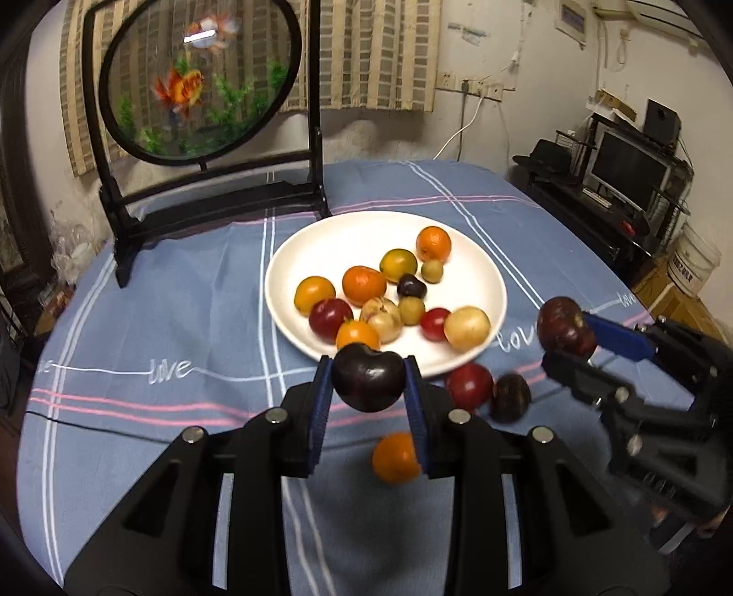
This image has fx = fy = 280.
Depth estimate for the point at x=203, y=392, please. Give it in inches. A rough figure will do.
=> 8 in from the camera.
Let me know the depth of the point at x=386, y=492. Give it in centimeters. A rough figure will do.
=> Close to 17 cm.
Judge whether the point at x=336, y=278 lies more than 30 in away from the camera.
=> No.
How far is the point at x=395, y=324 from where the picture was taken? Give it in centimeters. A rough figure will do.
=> About 24 cm from the camera.
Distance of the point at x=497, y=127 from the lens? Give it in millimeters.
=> Maybe 1032 mm.
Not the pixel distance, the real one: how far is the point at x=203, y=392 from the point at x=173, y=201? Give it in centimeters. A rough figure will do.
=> About 47 cm, straight-line.
